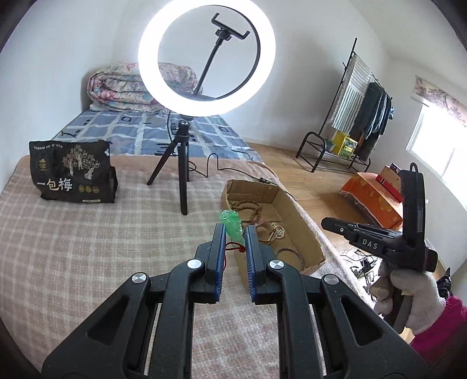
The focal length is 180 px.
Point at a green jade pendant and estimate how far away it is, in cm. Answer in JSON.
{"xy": [232, 224], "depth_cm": 12.5}
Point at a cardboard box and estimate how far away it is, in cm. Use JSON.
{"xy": [309, 233], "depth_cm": 37.2}
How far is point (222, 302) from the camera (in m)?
0.250
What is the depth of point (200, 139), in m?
0.829
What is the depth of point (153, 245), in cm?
30.3
